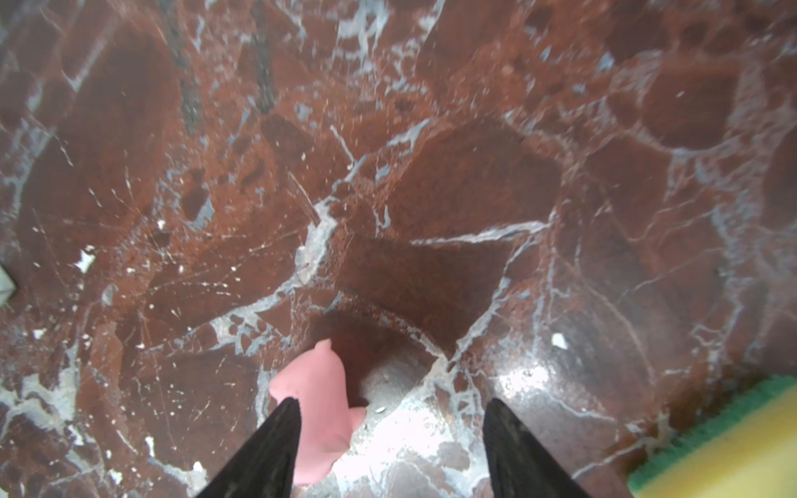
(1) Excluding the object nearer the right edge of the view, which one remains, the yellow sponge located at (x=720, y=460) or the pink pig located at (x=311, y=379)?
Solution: The pink pig.
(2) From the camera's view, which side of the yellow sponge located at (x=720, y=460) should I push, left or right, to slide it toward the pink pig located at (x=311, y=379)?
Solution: Right.
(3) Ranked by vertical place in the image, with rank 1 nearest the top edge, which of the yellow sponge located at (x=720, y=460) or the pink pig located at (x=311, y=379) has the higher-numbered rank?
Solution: The yellow sponge.
